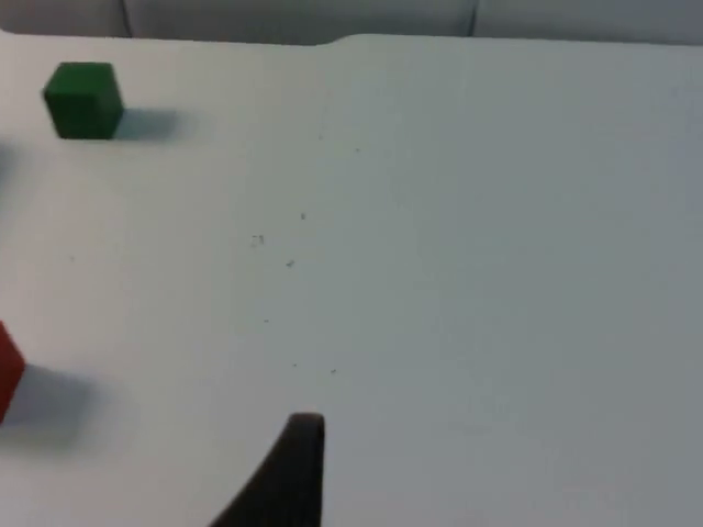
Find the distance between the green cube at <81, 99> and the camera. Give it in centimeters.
~60.4 cm

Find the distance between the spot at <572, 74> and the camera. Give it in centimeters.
~71.2 cm

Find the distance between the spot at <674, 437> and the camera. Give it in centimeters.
~43.2 cm

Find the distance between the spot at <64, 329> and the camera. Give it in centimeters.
~48.9 cm

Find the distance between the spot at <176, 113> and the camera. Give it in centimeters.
~66.5 cm

